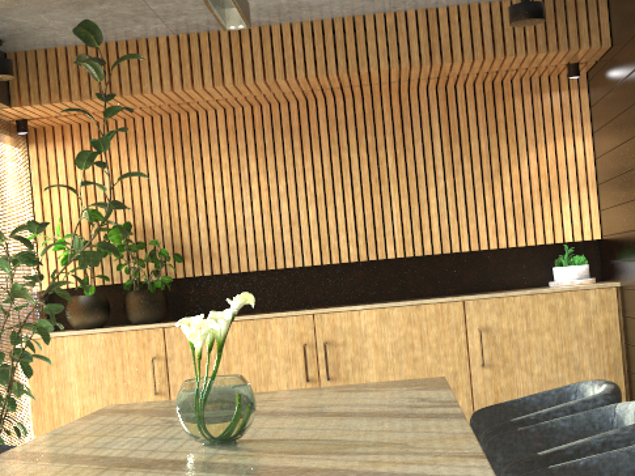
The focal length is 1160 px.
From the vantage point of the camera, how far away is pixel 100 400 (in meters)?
9.51

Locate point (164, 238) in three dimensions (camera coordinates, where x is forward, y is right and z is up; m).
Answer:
(10.34, -1.36, -0.01)

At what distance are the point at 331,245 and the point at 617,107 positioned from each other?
268 centimetres

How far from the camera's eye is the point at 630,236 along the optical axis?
28.6ft

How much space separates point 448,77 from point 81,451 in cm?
612

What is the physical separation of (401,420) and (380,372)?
4.97m

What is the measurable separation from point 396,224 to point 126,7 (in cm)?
315

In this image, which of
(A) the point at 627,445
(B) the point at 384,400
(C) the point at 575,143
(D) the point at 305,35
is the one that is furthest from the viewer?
(C) the point at 575,143

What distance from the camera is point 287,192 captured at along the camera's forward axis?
10.3 meters

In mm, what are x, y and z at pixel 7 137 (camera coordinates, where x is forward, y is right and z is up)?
(9745, -2589, 833)

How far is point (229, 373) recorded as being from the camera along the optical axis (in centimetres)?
945

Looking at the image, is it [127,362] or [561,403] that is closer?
[561,403]

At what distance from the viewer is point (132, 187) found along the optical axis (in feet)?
33.4

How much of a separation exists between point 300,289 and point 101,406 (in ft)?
6.60

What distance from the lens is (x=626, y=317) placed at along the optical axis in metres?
9.14

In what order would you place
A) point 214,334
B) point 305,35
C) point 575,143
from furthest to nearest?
point 575,143
point 305,35
point 214,334

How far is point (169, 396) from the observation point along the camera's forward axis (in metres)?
9.49

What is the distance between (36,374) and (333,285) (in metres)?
2.65

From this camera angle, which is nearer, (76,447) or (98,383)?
(76,447)

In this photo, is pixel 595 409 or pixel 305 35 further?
pixel 305 35

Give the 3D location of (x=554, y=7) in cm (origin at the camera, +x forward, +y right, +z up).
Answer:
(892, 181, 176)

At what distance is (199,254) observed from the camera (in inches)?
398

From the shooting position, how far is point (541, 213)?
992cm
